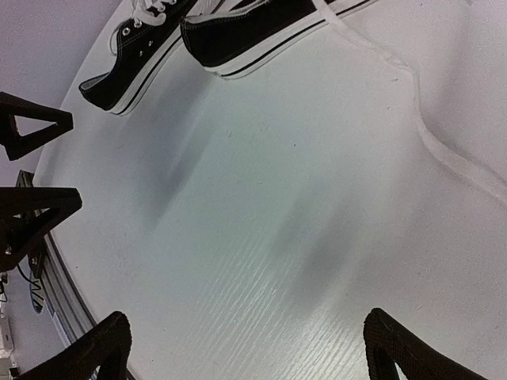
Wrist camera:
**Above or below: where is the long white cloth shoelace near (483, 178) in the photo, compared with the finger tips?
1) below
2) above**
2)

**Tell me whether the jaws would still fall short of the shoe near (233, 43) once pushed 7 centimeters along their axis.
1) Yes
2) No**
1)

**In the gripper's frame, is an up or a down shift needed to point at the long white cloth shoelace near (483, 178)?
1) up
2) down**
1)

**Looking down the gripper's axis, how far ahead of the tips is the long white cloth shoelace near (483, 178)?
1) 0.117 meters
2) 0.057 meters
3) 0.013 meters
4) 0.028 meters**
2)

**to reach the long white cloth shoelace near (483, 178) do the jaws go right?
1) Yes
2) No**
1)

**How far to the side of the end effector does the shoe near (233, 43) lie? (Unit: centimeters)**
1.4 centimeters left

